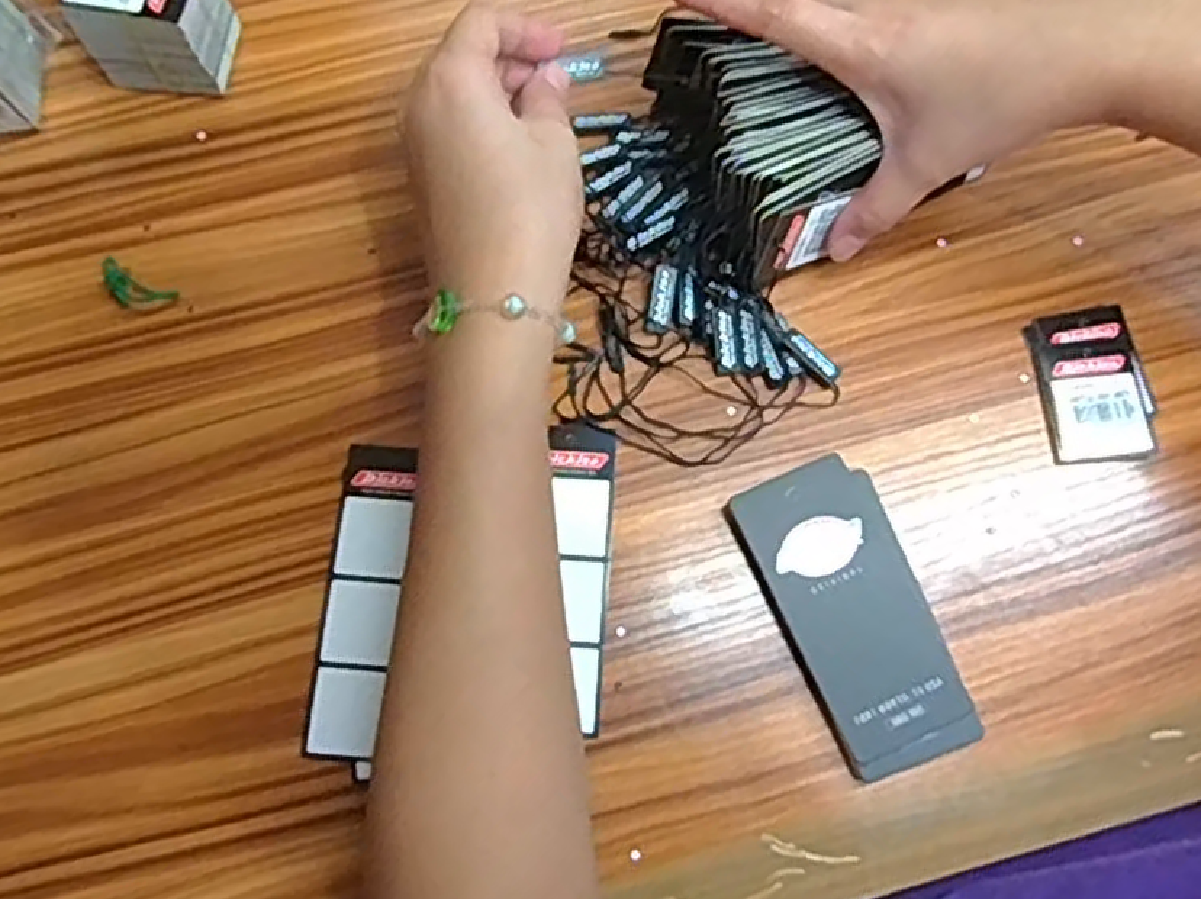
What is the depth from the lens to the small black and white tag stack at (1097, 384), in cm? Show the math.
Edge pixels: (1076, 310), (1114, 461)
Real span across the view ≈ 6.4 cm
Apparent span = √((1114 - 1076)² + (461 - 310)²) = 156 px
Focal length ≈ 980 px
Distance = focal length × real span / apparent span = 980 × 6.4 / 156 = 40.2 cm
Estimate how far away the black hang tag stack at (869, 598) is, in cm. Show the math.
Edge pixels: (785, 472), (921, 763)
Real span across the view ≈ 12.3 cm
Apparent span = √((921 - 785)² + (763 - 472)²) = 321 px
Distance = focal length × real span / apparent span = 980 × 12.3 / 321 = 37.6 cm
